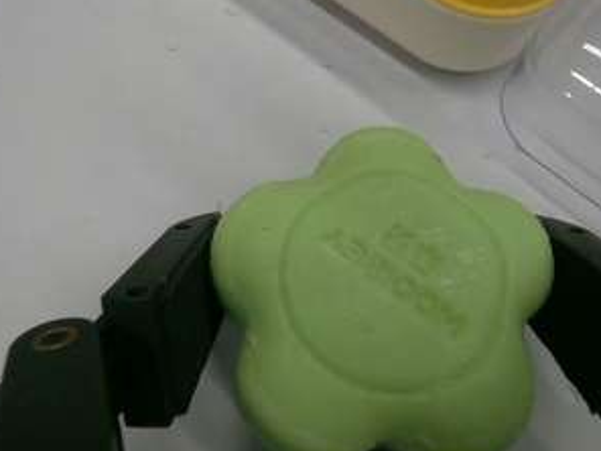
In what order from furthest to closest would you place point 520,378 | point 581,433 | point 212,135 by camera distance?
point 212,135
point 581,433
point 520,378

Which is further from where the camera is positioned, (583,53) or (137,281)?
(583,53)

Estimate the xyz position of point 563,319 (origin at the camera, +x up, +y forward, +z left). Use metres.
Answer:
(-0.017, 0.077, -0.048)

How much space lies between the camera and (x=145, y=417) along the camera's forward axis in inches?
2.71

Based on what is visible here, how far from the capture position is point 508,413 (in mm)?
59

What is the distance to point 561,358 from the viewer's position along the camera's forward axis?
3.05 inches

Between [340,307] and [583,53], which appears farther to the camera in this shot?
[583,53]

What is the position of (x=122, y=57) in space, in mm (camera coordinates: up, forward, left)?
(49, 133, 52)

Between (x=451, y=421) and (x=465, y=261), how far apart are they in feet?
0.07

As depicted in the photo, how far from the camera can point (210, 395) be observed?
9.8cm

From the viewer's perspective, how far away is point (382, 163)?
0.07 metres

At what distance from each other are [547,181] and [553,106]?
26 millimetres

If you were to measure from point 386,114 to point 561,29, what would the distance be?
0.07 meters

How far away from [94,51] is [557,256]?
134mm

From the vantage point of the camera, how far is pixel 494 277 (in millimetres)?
63

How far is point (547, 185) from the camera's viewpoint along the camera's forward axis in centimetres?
11.7

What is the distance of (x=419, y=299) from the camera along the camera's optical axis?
6.3cm
